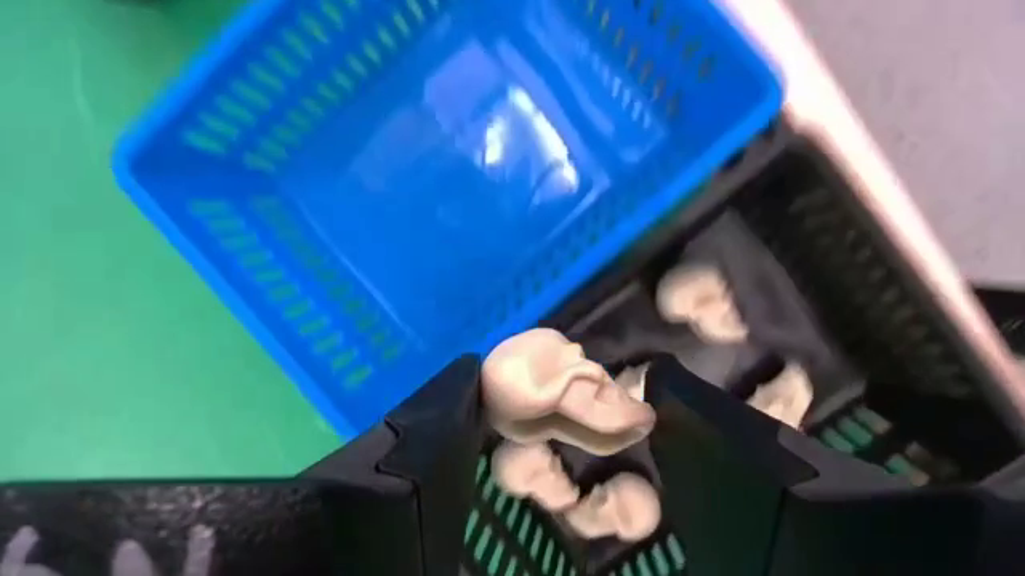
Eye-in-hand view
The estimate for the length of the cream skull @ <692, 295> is 3.3 centimetres.
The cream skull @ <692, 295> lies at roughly 17.8 centimetres from the camera.
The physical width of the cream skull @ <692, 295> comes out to 2.1 centimetres.
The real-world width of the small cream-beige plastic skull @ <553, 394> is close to 2.0 centimetres.
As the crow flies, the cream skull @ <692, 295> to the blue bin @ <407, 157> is 11.3 centimetres.
